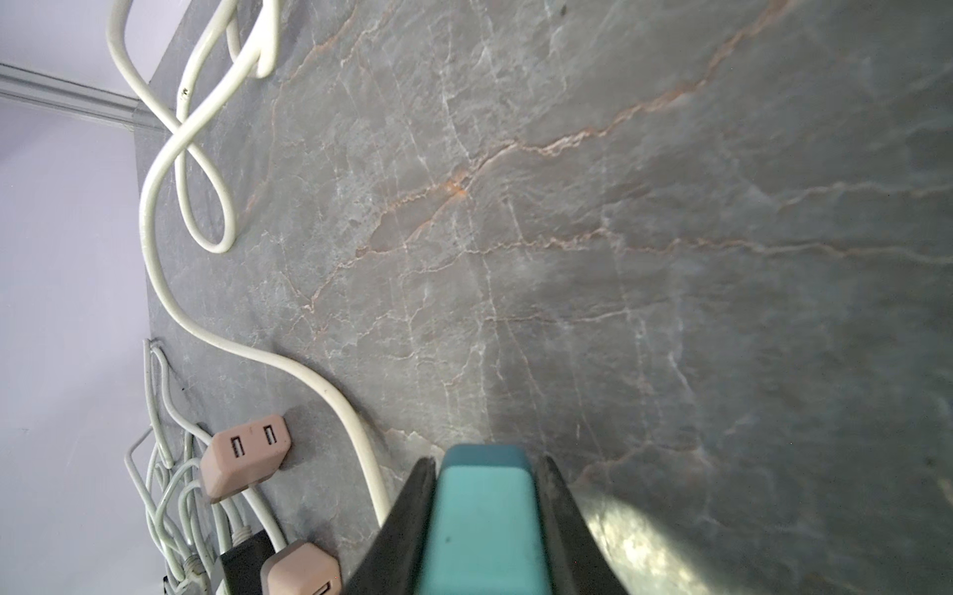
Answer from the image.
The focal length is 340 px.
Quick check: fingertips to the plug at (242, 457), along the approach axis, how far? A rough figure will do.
8 cm.
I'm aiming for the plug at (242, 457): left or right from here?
Left.
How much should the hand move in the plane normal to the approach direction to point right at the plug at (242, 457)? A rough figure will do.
14 cm to the left; 9 cm down.
